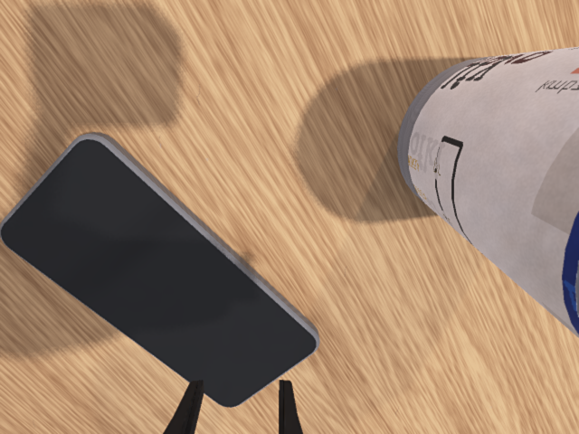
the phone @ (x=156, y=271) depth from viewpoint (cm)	16.9
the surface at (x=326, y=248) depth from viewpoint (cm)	17.5
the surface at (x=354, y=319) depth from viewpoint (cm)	19.1
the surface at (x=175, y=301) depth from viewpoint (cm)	17.5
